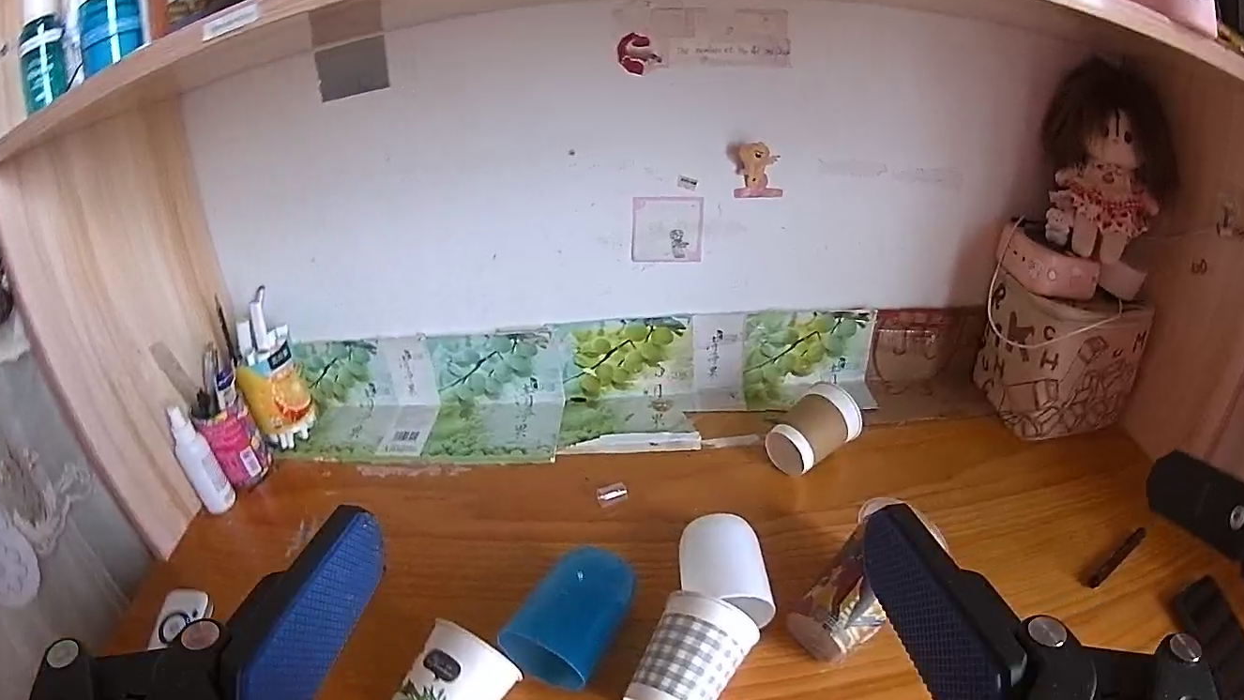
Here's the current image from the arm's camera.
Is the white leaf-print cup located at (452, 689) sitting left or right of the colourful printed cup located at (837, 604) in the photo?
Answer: Left
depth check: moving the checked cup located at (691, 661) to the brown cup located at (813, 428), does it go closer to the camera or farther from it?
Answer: Farther
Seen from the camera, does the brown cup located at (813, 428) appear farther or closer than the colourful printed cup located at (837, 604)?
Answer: Farther
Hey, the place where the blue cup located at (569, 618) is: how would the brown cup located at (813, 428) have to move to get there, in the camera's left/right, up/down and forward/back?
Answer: Left by 21.7 cm / down by 10.6 cm / back by 16.0 cm
